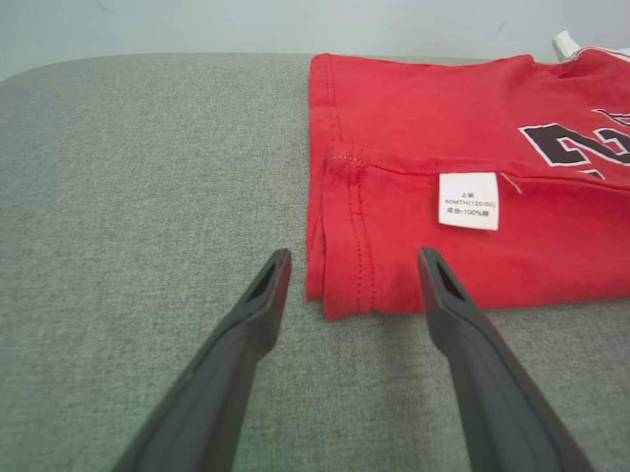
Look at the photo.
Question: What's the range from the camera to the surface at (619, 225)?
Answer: Looks like 133 millimeters.

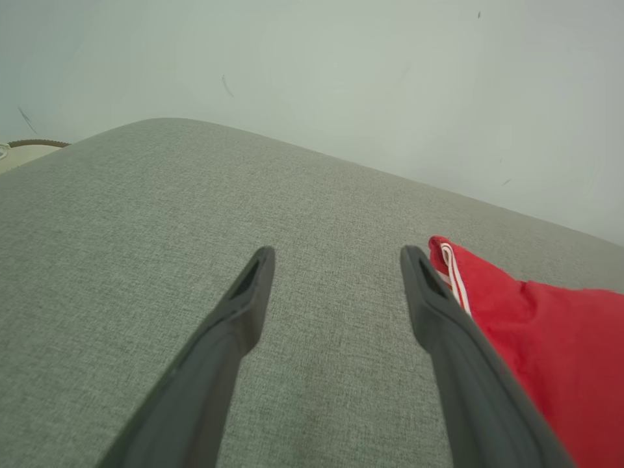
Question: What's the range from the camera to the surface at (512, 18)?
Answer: Looks like 447 millimeters.

